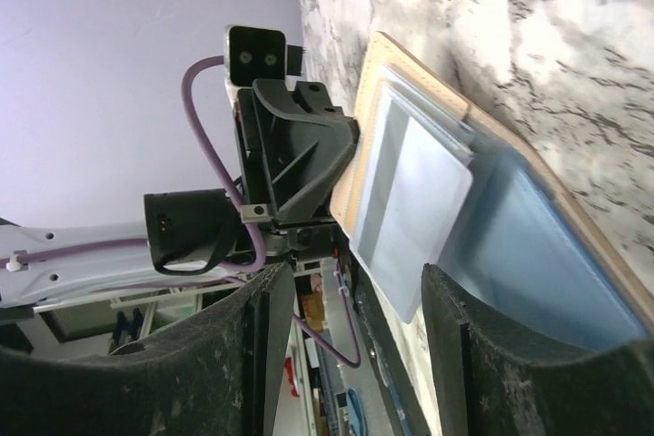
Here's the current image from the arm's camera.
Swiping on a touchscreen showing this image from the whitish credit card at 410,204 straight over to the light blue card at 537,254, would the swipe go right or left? Right
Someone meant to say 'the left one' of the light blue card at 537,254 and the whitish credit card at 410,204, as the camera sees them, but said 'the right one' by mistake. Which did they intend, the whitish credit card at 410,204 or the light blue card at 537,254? The whitish credit card
